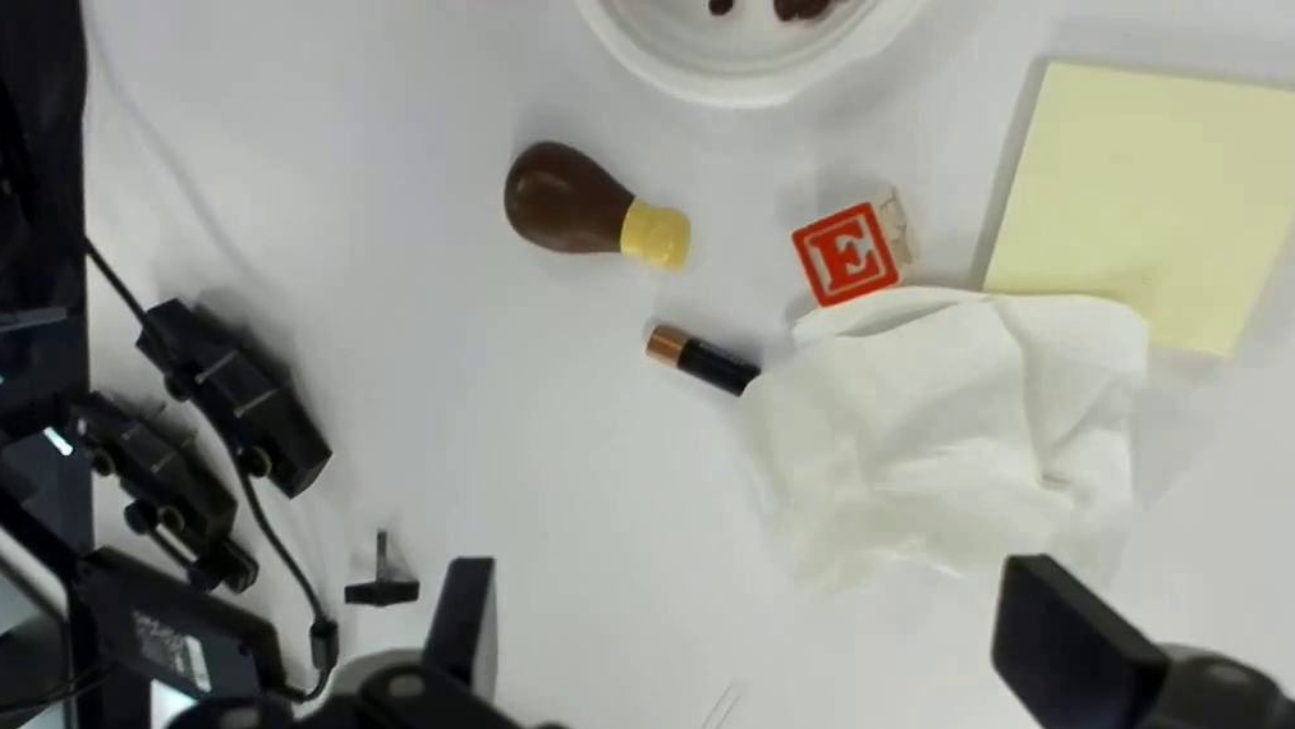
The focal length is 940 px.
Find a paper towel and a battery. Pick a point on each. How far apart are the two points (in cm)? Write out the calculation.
Paper towel: pixel (953, 441), depth ≈ 35.1 cm
Battery: pixel (703, 358), depth ≈ 39.3 cm
Gap in the image plane ≈ 9.5 cm
Depth gap = 39.3 − 35.1 = 4.2 cm
Total distance = √(gap in the image plane² + depth gap²) = √(9.5² + 4.2²) = 10.4 cm
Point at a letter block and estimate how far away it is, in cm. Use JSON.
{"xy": [848, 255], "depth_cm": 32.1}
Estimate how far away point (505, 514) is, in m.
0.511
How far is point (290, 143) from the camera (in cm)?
46.6
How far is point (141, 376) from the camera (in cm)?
62.5
